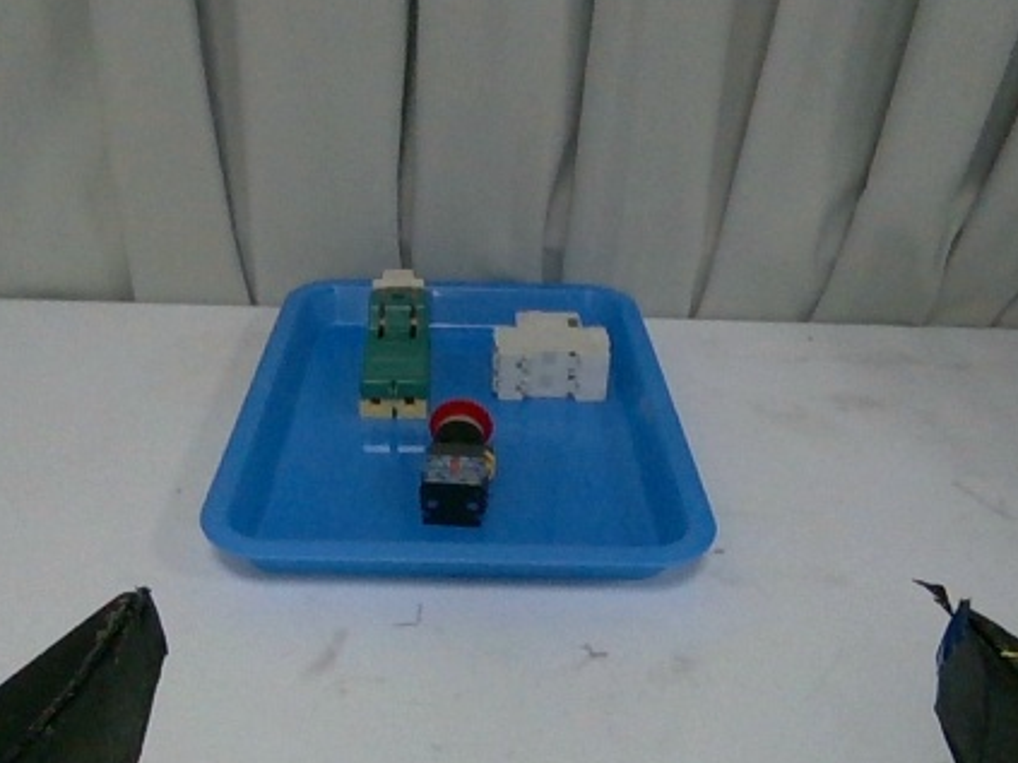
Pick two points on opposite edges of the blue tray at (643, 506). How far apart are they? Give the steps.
Actual size ≈ 26.0 cm
Opposite edges: (235, 429), (685, 434)
Size in pixels = √((685 − 235)² + (434 − 429)²) = 450 px
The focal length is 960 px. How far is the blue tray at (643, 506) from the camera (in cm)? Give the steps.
Distance = focal length × actual size / size in pixels = 960 × 26.0 / 450 = 55.5 cm
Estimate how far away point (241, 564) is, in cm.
49.8
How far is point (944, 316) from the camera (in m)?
0.75
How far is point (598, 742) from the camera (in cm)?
40.7
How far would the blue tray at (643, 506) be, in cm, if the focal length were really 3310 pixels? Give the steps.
Distance = focal length × actual size / size in pixels = 3310 × 26.0 / 450 = 191.2 cm
